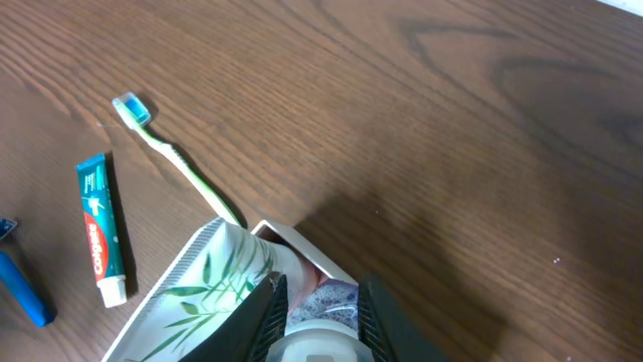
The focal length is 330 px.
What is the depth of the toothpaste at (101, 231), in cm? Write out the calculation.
True span: about 14.6 cm
Opposite edges: (89, 158), (114, 305)
Apparent span = sqrt((114 - 89)^2 + (305 - 158)^2) = 149 px
Depth = focal length * true span / apparent span = 330 * 14.6 / 149 = 32.3 cm
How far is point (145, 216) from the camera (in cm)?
31.1
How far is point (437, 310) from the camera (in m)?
0.263
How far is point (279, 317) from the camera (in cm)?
8.5
